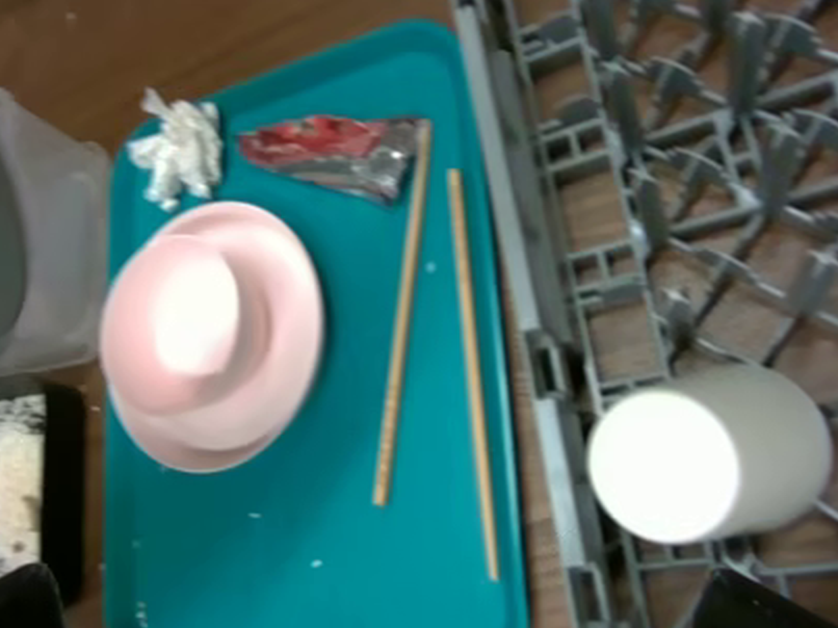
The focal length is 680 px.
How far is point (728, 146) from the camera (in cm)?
33.5
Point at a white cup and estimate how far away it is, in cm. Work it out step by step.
Location: (710, 446)
Opposite edges: (690, 377), (729, 535)
Span in the image = sqrt((729 - 690)**2 + (535 - 377)**2) = 163 px
Actual span ~ 5.7 cm
Depth = focal length * actual span / span in the image = 680 * 5.7 / 163 = 23.8 cm
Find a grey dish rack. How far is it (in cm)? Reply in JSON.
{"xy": [818, 163], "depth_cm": 32.6}
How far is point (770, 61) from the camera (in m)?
0.327
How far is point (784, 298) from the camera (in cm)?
30.1
